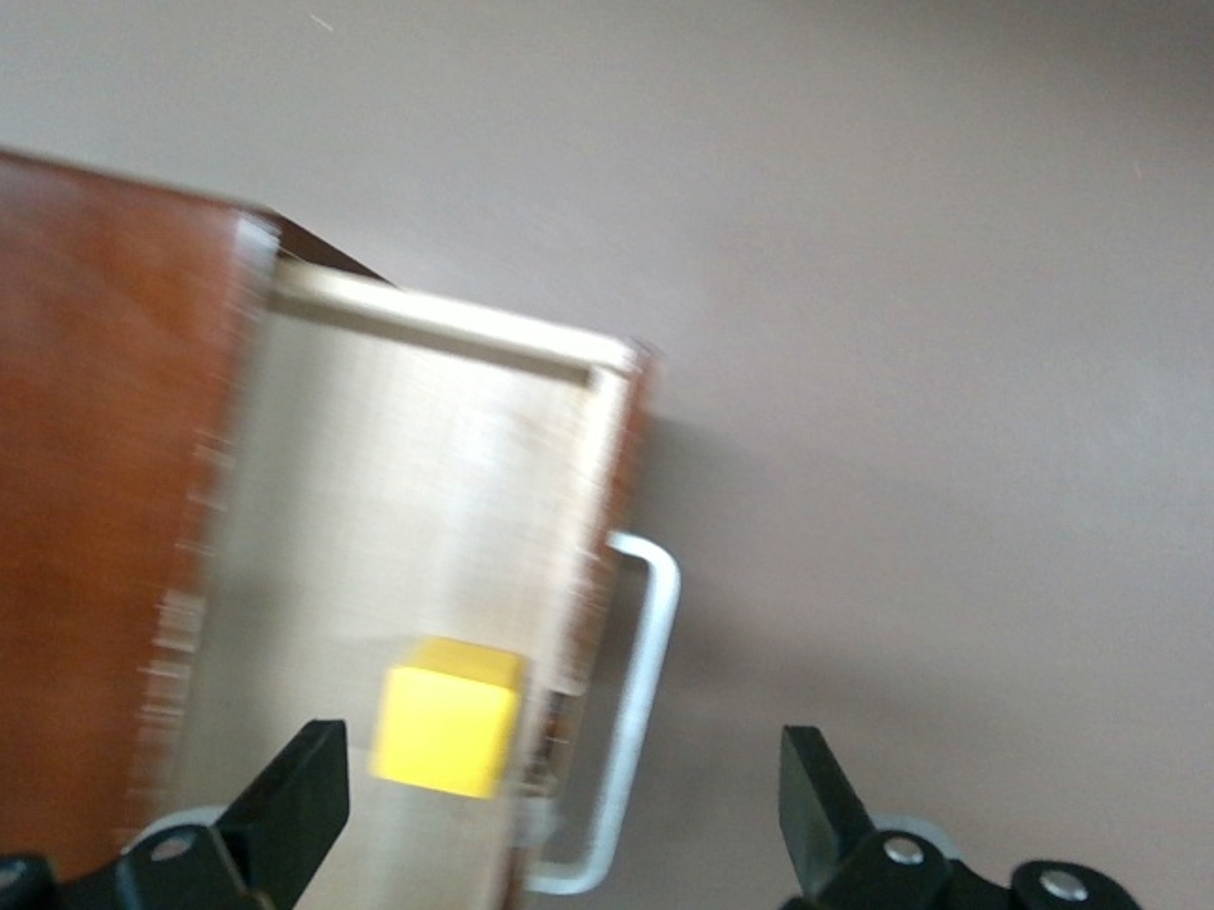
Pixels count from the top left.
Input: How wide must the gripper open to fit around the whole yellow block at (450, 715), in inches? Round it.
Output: It's about 2 in across.
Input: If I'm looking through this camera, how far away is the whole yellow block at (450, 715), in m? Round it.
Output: 0.30 m from the camera.
